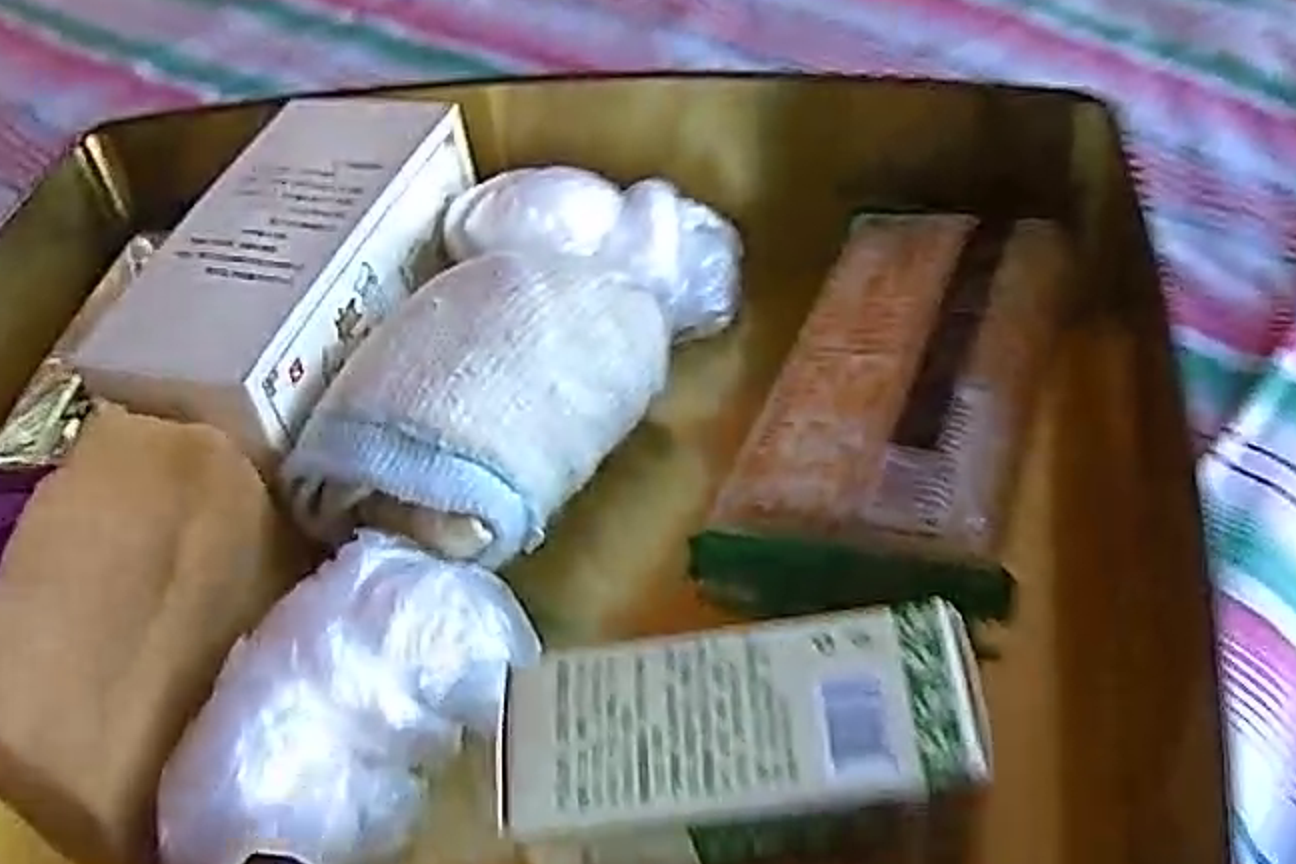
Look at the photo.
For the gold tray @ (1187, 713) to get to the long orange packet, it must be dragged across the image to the left.
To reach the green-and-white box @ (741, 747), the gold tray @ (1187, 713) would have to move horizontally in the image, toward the left.
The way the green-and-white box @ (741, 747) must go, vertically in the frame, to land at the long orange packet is up.
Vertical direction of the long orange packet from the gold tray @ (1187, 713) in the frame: up
